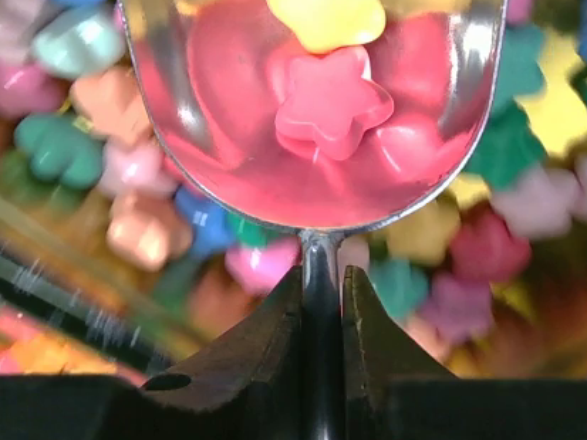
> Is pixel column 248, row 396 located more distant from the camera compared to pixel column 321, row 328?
No.
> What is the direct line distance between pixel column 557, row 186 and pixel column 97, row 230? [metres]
0.129
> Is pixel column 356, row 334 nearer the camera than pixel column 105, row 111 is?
Yes.
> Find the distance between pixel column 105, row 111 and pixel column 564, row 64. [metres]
0.121
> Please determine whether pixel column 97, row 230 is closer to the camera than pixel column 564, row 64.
No.
